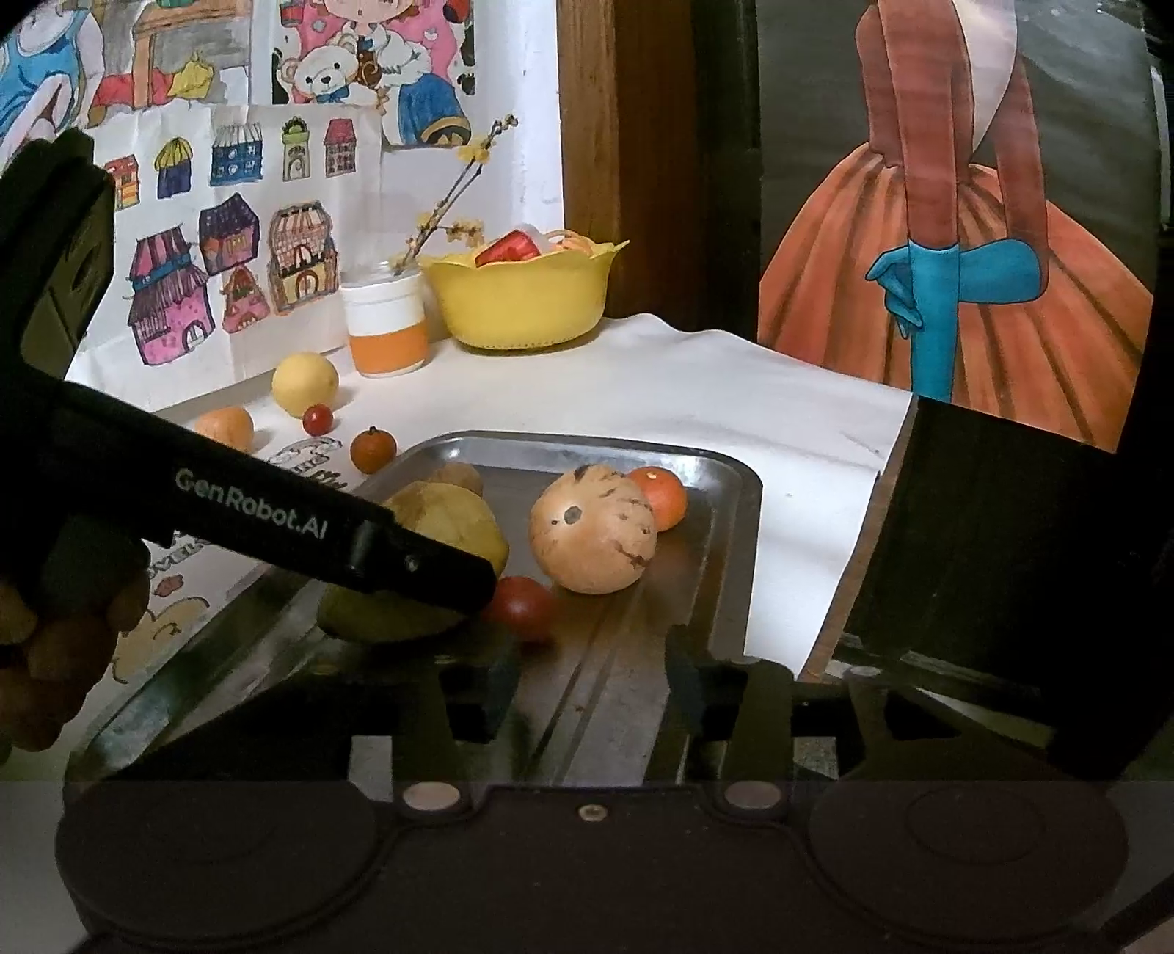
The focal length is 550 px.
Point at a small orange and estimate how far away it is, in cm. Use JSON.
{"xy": [662, 485], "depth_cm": 24.6}
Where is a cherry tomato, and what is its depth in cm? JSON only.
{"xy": [523, 604], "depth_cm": 19.1}
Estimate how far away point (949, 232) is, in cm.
54.4
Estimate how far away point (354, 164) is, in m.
0.437
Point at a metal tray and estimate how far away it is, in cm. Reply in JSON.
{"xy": [585, 717], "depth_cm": 16.3}
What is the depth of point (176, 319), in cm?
34.6
